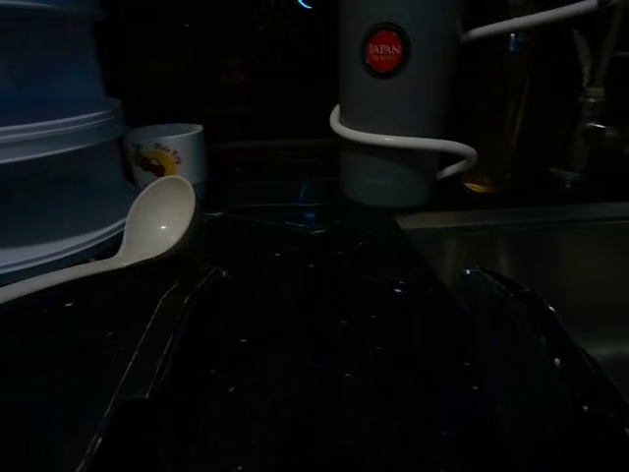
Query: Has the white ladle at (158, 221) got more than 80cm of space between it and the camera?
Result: no
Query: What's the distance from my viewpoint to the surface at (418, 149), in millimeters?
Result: 399mm
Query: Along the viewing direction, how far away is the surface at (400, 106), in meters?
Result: 0.390m
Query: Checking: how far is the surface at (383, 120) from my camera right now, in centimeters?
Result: 39.9cm
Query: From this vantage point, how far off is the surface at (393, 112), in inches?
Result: 15.5in
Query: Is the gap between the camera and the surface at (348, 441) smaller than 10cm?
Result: no
